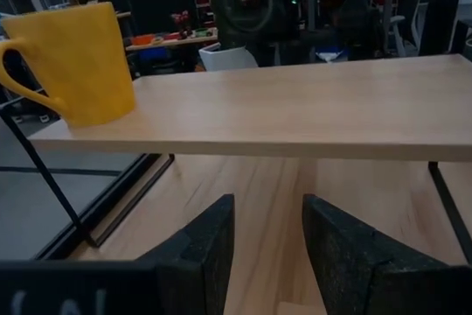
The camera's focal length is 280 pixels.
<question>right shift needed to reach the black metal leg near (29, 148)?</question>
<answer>no</answer>
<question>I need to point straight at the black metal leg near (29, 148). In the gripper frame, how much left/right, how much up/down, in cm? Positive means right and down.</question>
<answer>-21.6, 2.4</answer>
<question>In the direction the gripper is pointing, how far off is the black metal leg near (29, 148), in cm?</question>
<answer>15.4</answer>
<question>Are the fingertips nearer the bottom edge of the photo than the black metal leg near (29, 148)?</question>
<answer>yes</answer>
